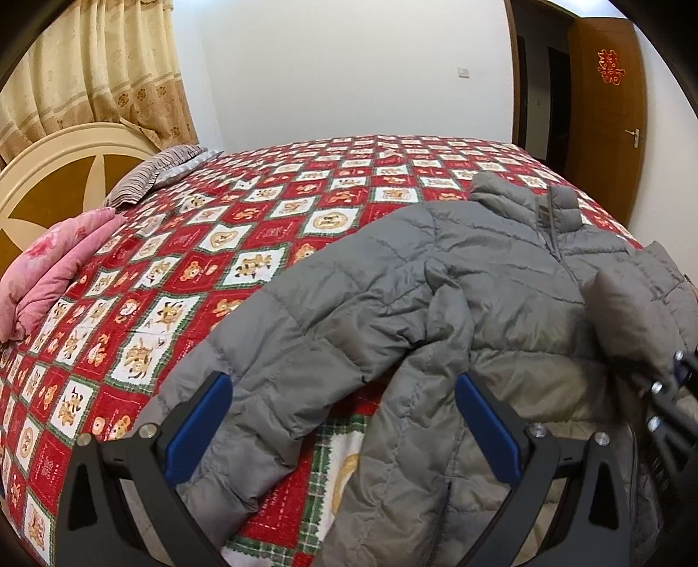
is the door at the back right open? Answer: Yes, it's open.
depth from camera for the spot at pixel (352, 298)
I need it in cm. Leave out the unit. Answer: 21.6
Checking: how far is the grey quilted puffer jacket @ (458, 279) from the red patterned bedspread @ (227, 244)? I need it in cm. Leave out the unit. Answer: 34.1
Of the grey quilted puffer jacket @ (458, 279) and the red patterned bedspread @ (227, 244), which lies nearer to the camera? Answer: grey quilted puffer jacket
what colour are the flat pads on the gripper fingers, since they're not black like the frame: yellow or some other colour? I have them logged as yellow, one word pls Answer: Blue
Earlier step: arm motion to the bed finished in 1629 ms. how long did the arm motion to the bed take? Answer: 1629 ms
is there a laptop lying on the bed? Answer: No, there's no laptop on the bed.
